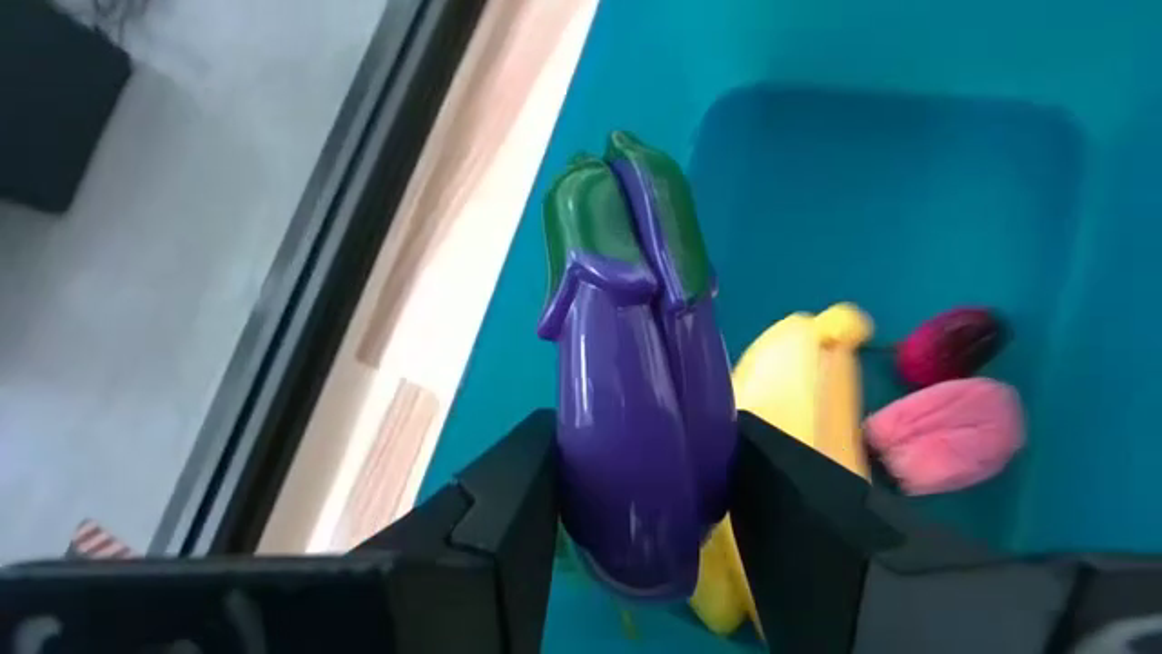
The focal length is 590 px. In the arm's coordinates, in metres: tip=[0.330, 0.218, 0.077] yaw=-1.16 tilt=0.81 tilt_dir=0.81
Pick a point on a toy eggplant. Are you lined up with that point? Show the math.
Toy eggplant: pixel (647, 435)
Going straight down, the gripper lands at: (640, 435)
Gap right in the picture ≈ 0.009 m
Gap up in the picture ≈ -0.006 m
Picture right, in the arm's axes = (cos(yaw), sin(yaw)) = (cos(-1.16), sin(-1.16)) = (0.399, -0.917)
Picture up, in the arm's axes = (-sin(yaw), cos(yaw)) = (0.917, 0.399)
Move = gap right * picture right + gap up * picture up = 0.009 * (0.399, -0.917) + (-0.006) * (0.917, 0.399) = (-0.002, -0.011) m
Goal = tip + move = (0.330, 0.218) + (-0.002, -0.011) = (0.328, 0.207) m
Length of the move = sqrt((-0.002)^2 + (-0.011)^2) = 0.011 m
Lined up (within 0.02 m)? 0.011 < 0.02, so yes
